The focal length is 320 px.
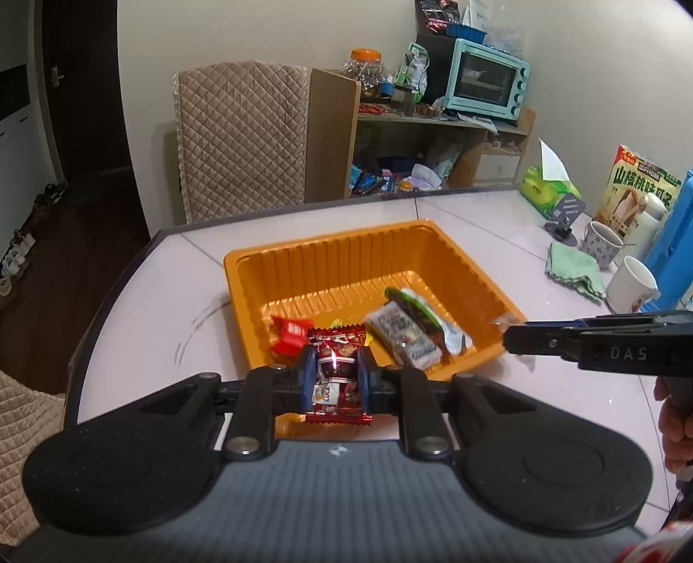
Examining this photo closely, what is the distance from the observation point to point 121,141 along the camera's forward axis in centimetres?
206.7

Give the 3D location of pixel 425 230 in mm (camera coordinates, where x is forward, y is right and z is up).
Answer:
(418, 115, 59)

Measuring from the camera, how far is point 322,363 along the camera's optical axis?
0.148m

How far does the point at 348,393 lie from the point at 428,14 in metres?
1.463

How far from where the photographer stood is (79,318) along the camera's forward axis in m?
1.139

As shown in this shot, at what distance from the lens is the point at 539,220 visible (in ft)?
2.067

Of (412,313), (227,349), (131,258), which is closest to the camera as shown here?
(227,349)

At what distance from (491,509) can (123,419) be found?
8.1 centimetres

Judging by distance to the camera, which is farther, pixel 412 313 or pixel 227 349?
pixel 412 313

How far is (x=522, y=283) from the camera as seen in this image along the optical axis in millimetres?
456

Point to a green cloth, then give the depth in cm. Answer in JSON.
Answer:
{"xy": [574, 270], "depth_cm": 45.6}

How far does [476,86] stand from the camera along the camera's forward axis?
1.066 meters

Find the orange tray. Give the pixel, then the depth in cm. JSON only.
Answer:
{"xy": [328, 259], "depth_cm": 38.4}

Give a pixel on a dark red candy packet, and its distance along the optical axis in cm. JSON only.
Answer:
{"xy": [337, 372], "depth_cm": 14.6}

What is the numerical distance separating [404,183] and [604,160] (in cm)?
84.0

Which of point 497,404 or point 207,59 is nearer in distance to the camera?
point 497,404

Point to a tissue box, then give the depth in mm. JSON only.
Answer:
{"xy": [548, 190], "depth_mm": 623}

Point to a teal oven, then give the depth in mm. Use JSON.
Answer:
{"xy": [487, 80], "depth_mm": 1068}

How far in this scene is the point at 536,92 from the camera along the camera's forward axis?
1.071 metres

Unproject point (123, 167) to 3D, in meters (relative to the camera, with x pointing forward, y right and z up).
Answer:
(2.231, -1.864, 0.922)

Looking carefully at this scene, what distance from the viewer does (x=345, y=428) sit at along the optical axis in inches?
10.54

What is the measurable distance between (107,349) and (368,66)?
1.154 metres

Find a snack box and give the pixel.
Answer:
(637,190)
